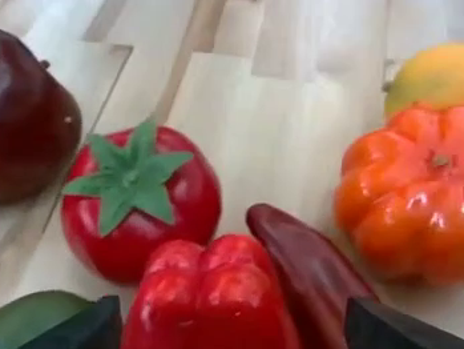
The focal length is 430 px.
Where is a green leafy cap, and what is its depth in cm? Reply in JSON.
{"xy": [138, 197], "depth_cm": 16.0}
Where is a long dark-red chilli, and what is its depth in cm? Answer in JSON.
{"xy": [315, 291], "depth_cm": 16.9}
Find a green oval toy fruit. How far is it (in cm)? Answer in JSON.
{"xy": [4, 335], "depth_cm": 15.1}
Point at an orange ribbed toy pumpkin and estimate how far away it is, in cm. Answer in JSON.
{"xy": [439, 192], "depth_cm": 16.1}
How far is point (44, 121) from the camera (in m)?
0.203
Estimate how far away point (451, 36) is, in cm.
30.7
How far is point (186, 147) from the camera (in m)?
0.174
